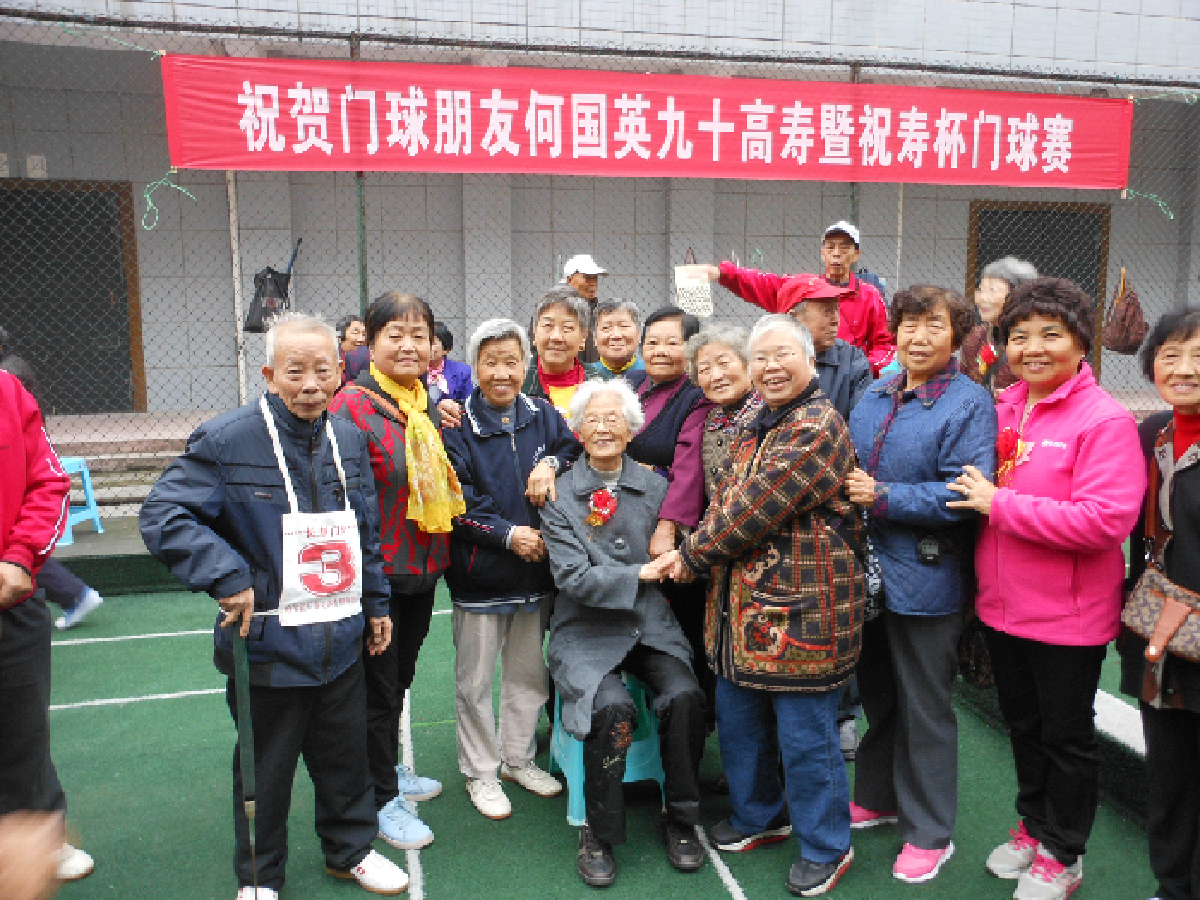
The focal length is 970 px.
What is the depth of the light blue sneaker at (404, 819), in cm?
282.0
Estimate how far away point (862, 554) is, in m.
2.681
